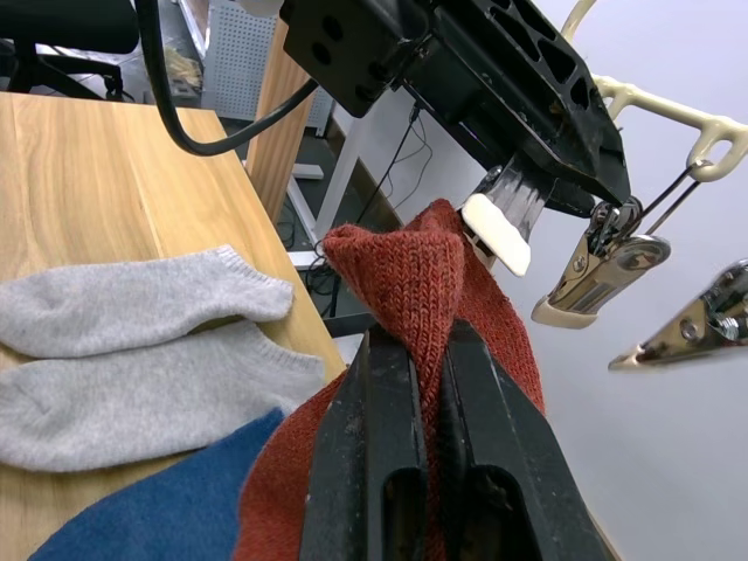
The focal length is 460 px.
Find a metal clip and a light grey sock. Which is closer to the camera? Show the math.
Metal clip: at (611, 256), depth ≈ 13.6 cm
Light grey sock: at (82, 310), depth ≈ 28.3 cm
Depths: 13.6 < 28.3
Closer: metal clip
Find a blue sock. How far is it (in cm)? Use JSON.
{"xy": [180, 513], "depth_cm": 22.1}
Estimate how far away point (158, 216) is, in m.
0.384
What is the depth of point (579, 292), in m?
0.147
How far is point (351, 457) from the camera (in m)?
0.062
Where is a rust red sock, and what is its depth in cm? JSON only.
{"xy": [418, 275], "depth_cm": 7.7}
